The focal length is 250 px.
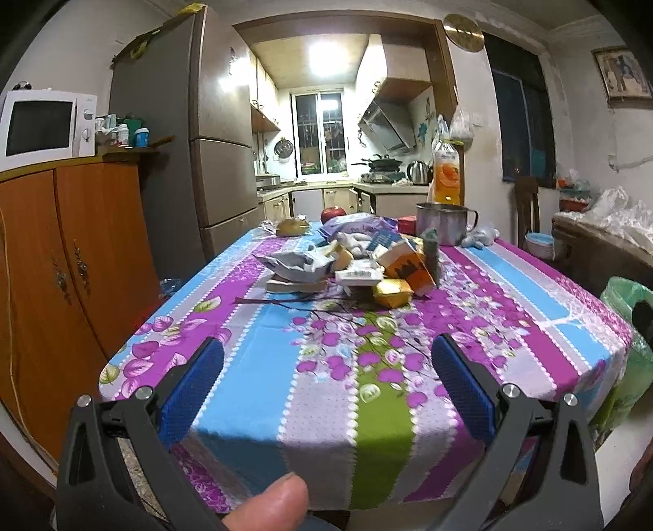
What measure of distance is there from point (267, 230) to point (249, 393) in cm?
62.0

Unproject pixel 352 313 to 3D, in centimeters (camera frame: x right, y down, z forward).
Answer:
(3.0, 5.6, 31.8)

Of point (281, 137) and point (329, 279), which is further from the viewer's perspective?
point (281, 137)

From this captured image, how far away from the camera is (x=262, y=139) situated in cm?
319.8

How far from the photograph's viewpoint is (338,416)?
17.4 centimetres

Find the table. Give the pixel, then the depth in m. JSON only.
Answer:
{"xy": [261, 392], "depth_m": 0.201}

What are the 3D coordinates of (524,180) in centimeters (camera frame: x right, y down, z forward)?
(144.5, -66.0, 134.1)

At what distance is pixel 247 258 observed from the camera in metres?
0.564

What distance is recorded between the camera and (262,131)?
9.995 feet

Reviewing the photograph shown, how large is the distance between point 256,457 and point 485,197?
6.114 ft

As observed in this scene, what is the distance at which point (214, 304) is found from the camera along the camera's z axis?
0.360m

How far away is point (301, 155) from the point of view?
346.6 centimetres

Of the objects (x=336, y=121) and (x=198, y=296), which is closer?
(x=198, y=296)

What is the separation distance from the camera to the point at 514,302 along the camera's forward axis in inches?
11.53

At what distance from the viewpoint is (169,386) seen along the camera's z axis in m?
0.067

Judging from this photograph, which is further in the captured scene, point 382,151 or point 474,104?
point 382,151

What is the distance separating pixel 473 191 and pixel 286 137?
2.776 m

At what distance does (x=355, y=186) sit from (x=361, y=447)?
262.4 cm
